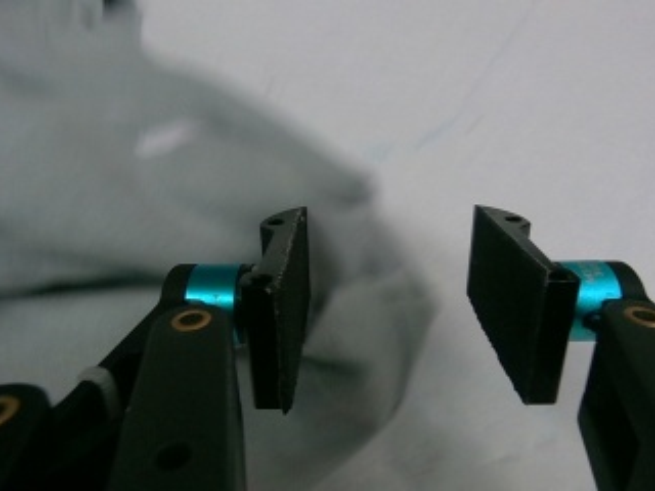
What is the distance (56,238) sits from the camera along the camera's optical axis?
159mm

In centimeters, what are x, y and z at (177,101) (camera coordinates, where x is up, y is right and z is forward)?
(5.8, -6.0, 18.0)

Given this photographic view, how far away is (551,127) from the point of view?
158 millimetres

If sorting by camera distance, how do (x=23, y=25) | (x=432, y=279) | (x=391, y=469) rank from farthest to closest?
(x=23, y=25) → (x=432, y=279) → (x=391, y=469)

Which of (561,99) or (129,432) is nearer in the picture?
(129,432)

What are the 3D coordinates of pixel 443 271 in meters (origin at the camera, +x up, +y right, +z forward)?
(-0.008, 0.036, 0.136)

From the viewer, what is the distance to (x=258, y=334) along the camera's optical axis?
7.5cm

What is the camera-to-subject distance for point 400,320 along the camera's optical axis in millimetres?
129

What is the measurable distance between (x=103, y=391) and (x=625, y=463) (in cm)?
7.5

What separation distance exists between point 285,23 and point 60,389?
0.166 metres

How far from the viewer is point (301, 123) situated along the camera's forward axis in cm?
16.9

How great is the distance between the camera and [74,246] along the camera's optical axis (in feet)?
0.517

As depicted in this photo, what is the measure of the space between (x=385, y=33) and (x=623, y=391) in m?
0.172

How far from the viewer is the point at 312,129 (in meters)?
0.167

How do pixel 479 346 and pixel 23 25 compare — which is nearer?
pixel 479 346

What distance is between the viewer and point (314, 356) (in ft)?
0.364

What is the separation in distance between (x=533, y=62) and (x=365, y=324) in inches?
5.12

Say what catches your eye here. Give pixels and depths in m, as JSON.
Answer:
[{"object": "shirt", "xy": [119, 205], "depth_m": 0.165}]
